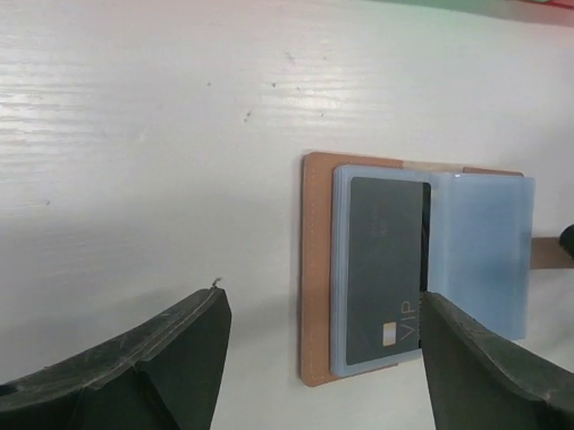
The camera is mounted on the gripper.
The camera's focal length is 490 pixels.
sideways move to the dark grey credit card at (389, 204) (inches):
1.1 to the right
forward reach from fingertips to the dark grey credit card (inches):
3.3
